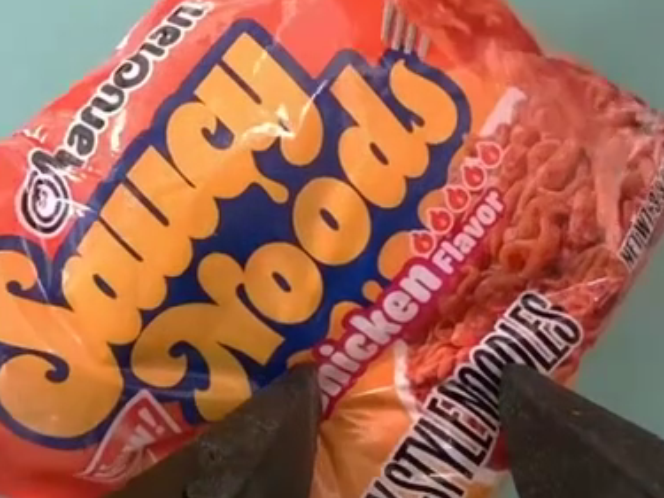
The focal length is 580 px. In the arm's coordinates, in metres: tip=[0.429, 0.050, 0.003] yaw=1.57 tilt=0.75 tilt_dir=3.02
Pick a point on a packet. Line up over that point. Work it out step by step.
Packet: at (264, 249)
Where the gripper would land: (410, 391)
Error right in the picture: about -0.028 m
Error up in the picture: about 0.022 m
Picture right, in the arm's axes = (cos(yaw), sin(yaw)) = (cos(1.57), sin(1.57)) = (0.001, 1.000)
Picture up, in the arm's axes = (-sin(yaw), cos(yaw)) = (-1.000, 0.001)
Move = error right * picture right + error up * picture up = -0.028 * (0.001, 1.000) + 0.022 * (-1.000, 0.001) = (-0.022, -0.028) m
Target = tip + move = (0.429, 0.050) + (-0.022, -0.028) = (0.407, 0.022) m
Distance to move = sqrt((-0.022)^2 + (-0.028)^2) = 0.036 m
Lined up to begin with (within 0.02 m)? 0.036 >= 0.02, so no
